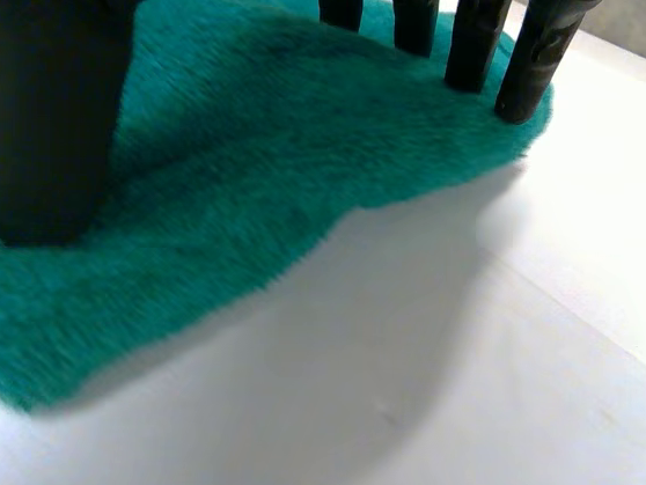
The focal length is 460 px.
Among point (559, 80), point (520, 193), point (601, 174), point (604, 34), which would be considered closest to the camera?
point (520, 193)

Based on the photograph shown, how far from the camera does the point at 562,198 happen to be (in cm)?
19.9

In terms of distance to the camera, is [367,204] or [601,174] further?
[601,174]

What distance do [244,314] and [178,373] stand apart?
0.02 metres

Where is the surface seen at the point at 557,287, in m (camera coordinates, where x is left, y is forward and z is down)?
(-0.078, 0.152, 0.015)

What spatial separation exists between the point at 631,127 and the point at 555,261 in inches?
7.93

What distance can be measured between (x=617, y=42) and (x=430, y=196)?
1.798 feet

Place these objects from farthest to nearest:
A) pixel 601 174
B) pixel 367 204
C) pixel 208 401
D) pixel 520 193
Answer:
1. pixel 601 174
2. pixel 520 193
3. pixel 367 204
4. pixel 208 401

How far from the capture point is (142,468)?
0.09 m

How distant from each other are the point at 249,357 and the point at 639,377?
0.365ft

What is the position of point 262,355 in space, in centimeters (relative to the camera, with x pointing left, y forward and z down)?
(1.4, 10.7, 2.6)

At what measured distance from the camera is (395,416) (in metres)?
0.10

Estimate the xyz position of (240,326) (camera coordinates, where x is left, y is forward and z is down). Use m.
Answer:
(0.020, 0.111, 0.020)

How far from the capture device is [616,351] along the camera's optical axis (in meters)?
0.14

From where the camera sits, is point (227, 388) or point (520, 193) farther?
point (520, 193)

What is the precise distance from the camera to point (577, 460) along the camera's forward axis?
106mm

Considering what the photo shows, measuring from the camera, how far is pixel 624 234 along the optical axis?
7.48 inches

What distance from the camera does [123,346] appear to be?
101mm

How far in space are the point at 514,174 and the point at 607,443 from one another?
0.12 m

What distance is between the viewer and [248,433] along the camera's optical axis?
0.310ft

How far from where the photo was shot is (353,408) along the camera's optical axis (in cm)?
10.2

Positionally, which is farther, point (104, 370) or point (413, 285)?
point (413, 285)

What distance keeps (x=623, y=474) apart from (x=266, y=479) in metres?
0.08
